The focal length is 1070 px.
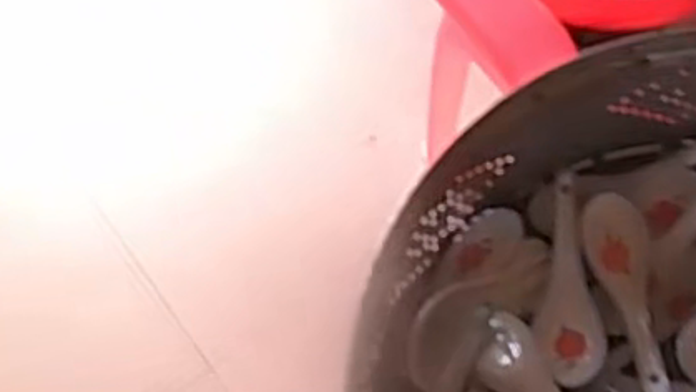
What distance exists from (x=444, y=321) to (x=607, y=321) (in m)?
0.09

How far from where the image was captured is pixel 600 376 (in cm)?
54.2

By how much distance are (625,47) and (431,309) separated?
0.17 m

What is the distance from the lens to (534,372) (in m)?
0.55

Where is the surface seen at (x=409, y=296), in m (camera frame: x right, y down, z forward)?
(0.032, 0.052, 0.550)

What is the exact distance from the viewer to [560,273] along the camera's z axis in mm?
589

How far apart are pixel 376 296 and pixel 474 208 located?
11.6 centimetres

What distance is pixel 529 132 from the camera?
0.57m

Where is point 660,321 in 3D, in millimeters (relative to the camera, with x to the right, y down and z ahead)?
(174, 70, 582)

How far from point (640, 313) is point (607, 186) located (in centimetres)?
8.4

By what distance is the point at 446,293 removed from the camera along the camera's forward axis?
56.7cm

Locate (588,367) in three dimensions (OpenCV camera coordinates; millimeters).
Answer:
(125, 90, 549)

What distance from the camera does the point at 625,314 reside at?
567 mm

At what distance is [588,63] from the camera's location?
0.55m

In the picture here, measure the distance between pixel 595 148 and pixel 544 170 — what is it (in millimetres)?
39

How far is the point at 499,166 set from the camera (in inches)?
22.66
